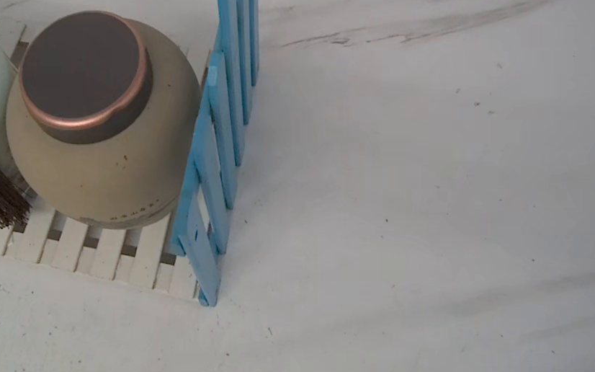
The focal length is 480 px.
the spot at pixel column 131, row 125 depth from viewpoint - 10.0 in.
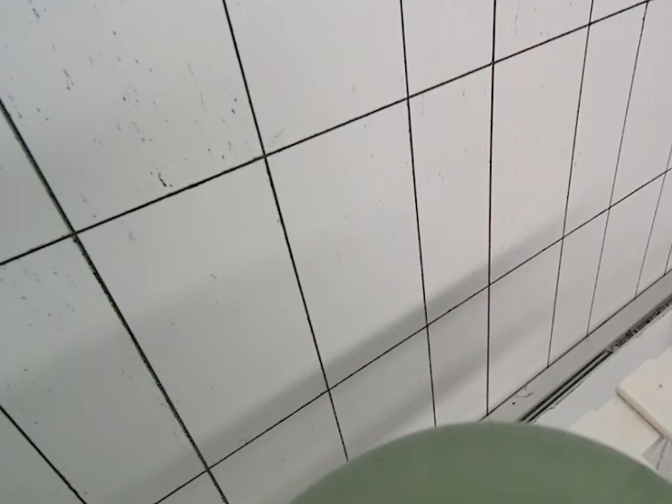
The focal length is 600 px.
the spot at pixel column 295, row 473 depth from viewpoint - 15.4 in.
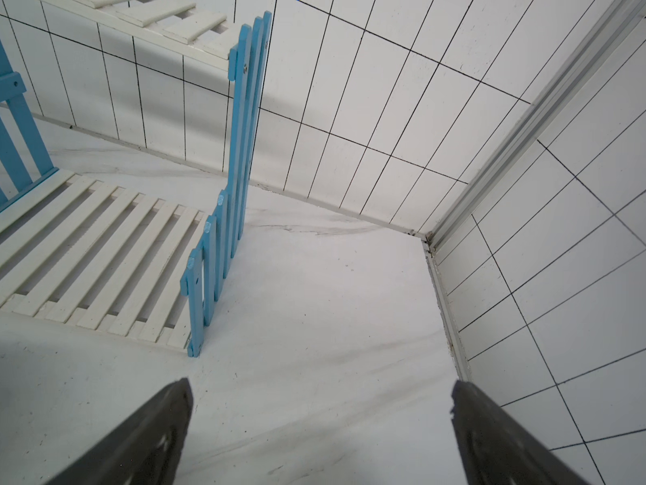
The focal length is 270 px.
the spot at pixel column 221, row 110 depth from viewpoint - 19.9 in.
